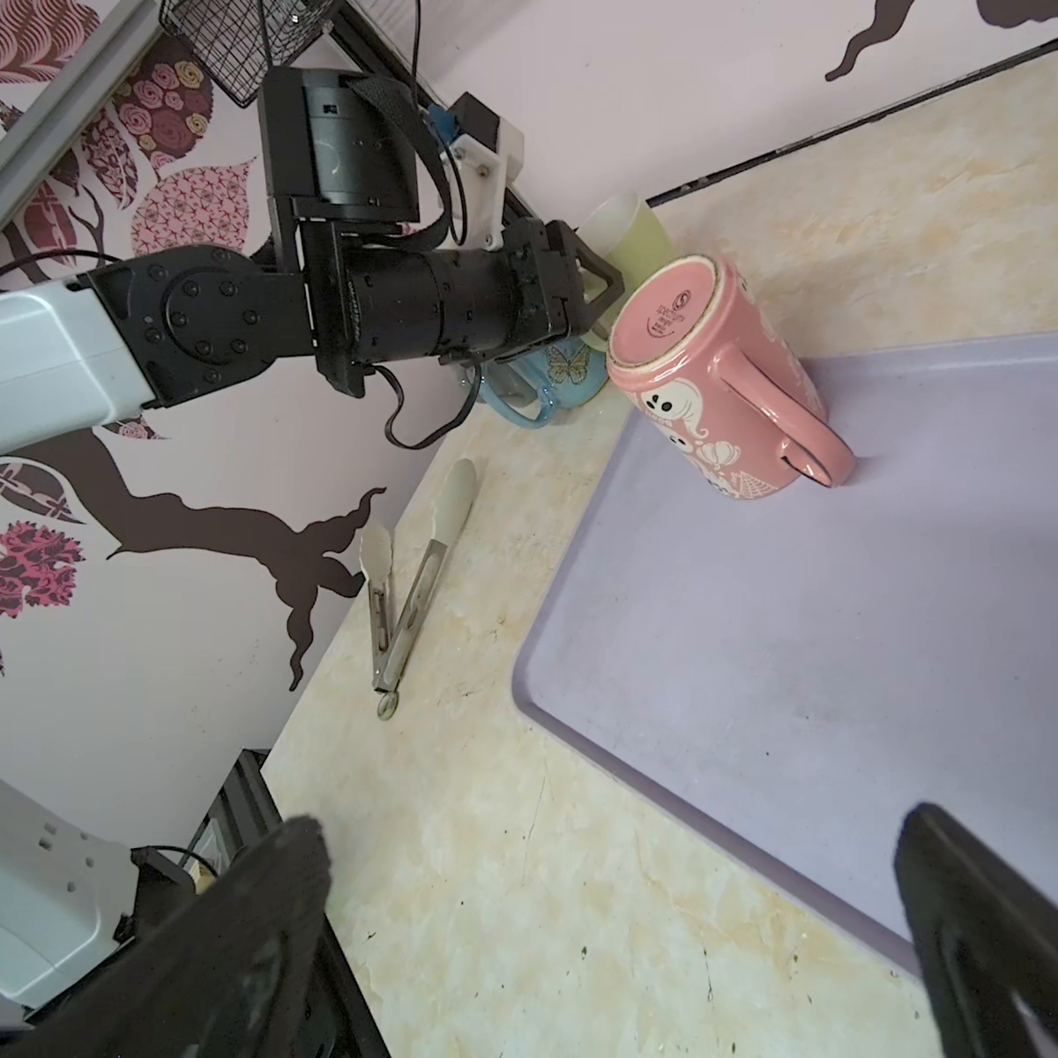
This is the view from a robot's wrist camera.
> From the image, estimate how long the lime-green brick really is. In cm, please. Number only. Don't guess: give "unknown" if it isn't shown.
unknown
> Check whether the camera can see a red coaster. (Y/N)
N
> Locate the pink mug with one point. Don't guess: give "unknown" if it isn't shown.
(711, 393)
